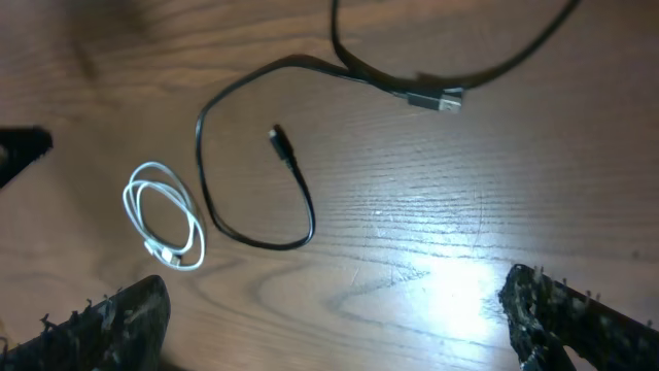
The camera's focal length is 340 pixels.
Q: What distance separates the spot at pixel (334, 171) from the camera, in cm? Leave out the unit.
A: 27.2
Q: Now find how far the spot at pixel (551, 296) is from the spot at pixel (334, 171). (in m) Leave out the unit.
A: 0.205
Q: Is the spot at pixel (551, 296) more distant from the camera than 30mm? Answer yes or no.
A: Yes.
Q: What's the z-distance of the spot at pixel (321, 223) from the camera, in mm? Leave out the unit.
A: 294
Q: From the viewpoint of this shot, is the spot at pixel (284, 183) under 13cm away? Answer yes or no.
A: No.
